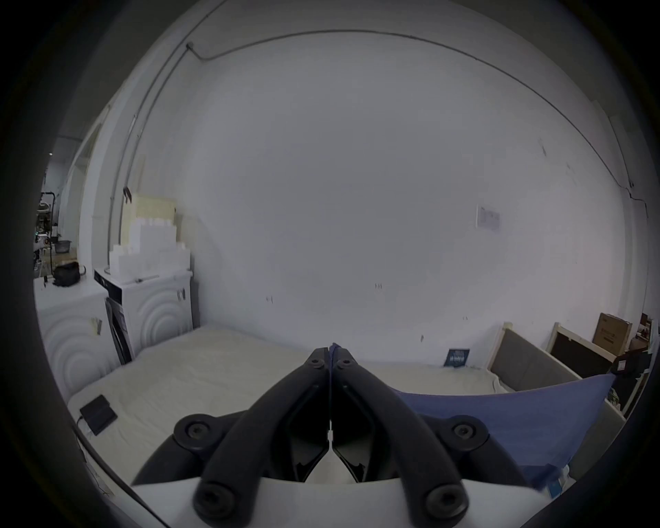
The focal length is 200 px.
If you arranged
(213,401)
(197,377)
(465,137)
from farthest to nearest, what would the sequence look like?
1. (465,137)
2. (197,377)
3. (213,401)

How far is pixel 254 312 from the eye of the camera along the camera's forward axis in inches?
47.57

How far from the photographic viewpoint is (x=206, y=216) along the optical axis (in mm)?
1198

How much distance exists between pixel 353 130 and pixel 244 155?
74.0cm

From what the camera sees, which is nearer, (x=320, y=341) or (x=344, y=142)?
(x=344, y=142)

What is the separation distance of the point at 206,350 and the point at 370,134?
1.546 metres

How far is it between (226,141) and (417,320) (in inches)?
70.79

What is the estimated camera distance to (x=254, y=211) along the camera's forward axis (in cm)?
113.7

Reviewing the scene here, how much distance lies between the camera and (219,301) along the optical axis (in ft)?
4.086

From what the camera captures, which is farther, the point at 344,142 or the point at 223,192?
the point at 223,192

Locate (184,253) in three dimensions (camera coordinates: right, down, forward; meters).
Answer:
(-1.017, -0.074, 1.104)

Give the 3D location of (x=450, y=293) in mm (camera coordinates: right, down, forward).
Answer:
(714, 173, 1021)

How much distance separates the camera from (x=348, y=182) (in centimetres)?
104.1

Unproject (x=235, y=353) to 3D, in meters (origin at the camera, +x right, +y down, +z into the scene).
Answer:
(-0.516, 0.485, 0.910)

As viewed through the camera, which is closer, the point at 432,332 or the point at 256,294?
the point at 432,332

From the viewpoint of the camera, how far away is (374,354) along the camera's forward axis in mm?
1113

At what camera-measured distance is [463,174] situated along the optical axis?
0.931 meters

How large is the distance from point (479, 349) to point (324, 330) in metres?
1.087

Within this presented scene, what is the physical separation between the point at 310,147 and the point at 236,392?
4.392ft

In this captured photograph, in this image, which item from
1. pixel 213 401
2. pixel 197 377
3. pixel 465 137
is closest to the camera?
pixel 213 401

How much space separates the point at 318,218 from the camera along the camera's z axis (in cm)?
108.8

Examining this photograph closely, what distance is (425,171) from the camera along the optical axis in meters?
0.968

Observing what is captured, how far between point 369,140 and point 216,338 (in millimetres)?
1500
